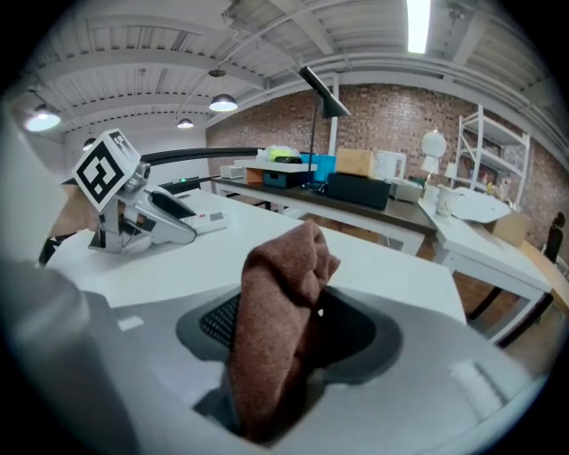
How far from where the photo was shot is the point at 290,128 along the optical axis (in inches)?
105.60

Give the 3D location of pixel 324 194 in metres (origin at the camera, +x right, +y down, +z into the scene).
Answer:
(0.139, -0.100, 0.472)

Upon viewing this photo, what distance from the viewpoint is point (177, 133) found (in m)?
3.808

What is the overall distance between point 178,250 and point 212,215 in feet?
0.287

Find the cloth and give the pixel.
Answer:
[276, 330]

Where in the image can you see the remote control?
(206, 220)

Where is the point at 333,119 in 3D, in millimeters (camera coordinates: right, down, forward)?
(850, -1814, 1966)

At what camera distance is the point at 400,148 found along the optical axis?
5.271 ft

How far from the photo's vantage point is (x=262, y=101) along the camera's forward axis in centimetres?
278.4

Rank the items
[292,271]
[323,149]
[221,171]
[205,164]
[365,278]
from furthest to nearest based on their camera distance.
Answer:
[205,164] > [323,149] > [221,171] > [365,278] > [292,271]

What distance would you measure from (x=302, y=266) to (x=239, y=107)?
501.1 cm

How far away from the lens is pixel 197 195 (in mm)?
424

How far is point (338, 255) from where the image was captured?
0.168m

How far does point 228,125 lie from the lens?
388.8cm

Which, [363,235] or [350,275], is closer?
[350,275]

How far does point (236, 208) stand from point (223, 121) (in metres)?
5.625

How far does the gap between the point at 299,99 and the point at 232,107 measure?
1.403 m

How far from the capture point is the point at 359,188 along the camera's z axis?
1.240 feet

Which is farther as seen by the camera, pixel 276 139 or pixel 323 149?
pixel 276 139
